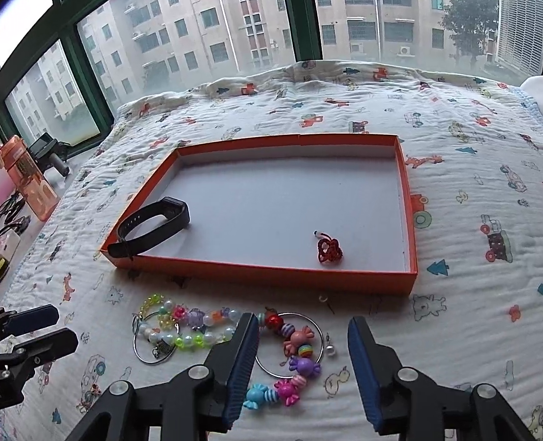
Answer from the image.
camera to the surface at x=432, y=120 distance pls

Maybe 339 millimetres.

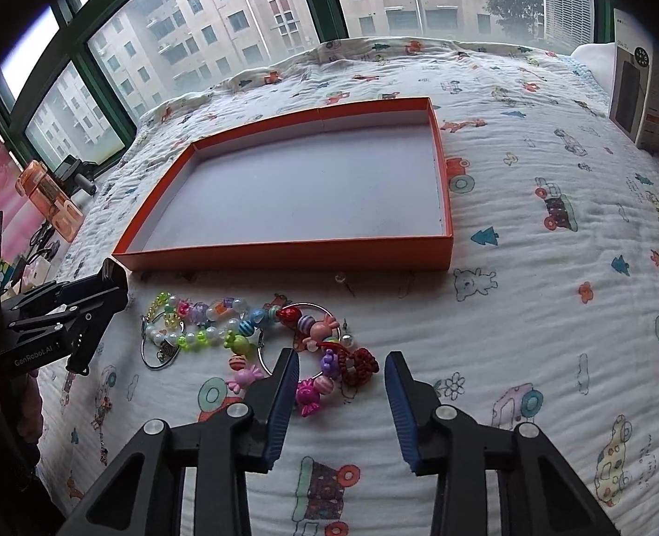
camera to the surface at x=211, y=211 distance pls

Maybe 257 millimetres.

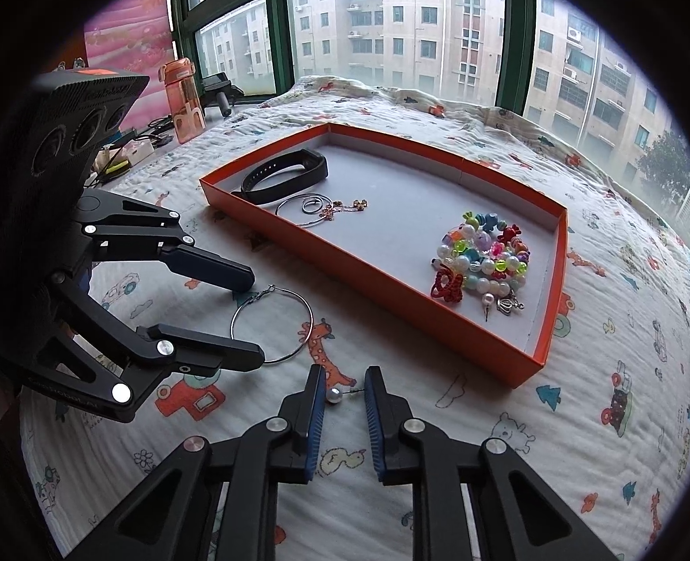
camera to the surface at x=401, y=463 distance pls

Maybe 65 millimetres.

